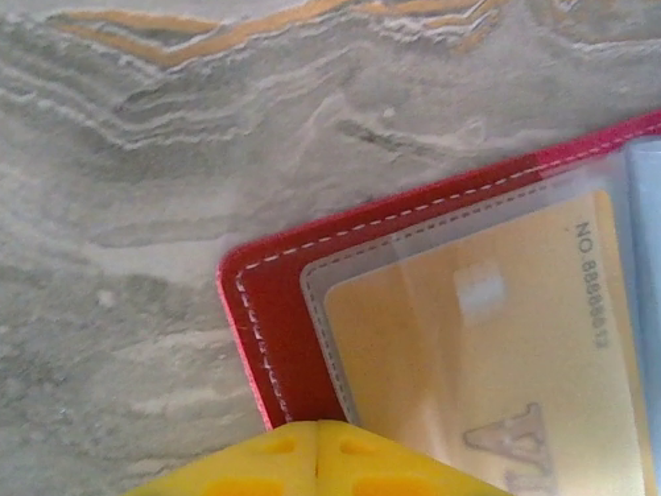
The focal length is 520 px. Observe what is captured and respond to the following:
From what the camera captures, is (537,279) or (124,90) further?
(537,279)

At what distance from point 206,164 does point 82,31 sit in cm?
2.4

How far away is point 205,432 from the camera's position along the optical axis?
87 millimetres

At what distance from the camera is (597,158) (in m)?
0.098

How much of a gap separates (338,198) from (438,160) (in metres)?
0.019

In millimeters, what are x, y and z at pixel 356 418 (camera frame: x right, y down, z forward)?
(5, 30, 90)

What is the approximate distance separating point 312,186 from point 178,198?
2.1 centimetres

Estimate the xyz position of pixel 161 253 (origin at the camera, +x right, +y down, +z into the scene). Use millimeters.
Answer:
(-26, 1, 79)

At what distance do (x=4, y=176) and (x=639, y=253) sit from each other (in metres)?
0.110

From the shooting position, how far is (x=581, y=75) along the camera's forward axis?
0.316ft

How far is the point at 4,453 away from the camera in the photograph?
77 millimetres

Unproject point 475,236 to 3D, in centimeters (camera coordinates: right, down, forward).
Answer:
(2.5, -0.2, 9.2)

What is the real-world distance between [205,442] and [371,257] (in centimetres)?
4.3

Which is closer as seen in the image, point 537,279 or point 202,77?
point 202,77

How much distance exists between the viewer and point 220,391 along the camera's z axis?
0.087 m

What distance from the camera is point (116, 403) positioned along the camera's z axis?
3.20 inches

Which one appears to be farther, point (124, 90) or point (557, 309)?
point (557, 309)

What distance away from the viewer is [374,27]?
3.22 inches

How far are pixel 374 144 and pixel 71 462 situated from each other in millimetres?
71

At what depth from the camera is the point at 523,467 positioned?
0.100 meters

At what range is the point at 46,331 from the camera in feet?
0.247
